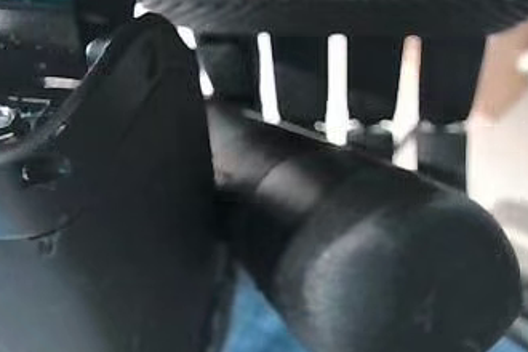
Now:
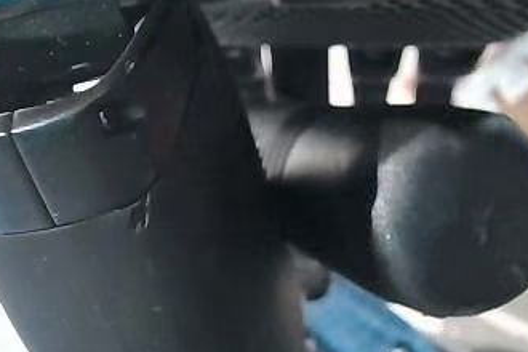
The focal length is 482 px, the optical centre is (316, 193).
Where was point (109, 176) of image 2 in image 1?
moved
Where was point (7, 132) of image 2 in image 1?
moved
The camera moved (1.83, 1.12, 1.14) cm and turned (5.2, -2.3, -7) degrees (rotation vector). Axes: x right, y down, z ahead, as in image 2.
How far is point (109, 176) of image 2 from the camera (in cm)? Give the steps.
Match in image 1: it moved, so can't triangulate
Estimated depth ≈ 5.5 cm
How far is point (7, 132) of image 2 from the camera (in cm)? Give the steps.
Match in image 1: it moved, so can't triangulate
Estimated depth ≈ 5.1 cm
